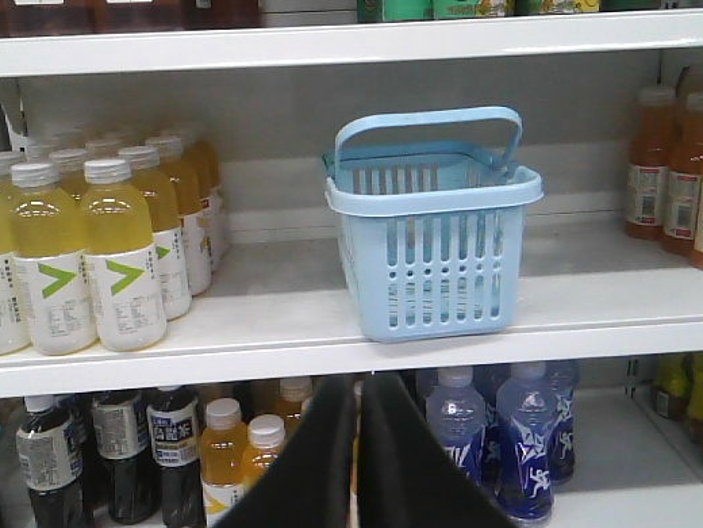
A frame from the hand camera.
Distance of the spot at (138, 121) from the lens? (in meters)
0.919 meters.
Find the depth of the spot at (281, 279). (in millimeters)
835 millimeters.
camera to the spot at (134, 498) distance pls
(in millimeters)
856 millimeters.
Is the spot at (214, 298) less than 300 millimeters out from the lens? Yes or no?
No.
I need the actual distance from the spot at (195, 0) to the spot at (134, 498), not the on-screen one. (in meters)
0.606 meters.
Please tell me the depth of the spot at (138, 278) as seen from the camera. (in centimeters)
63.7 centimeters.
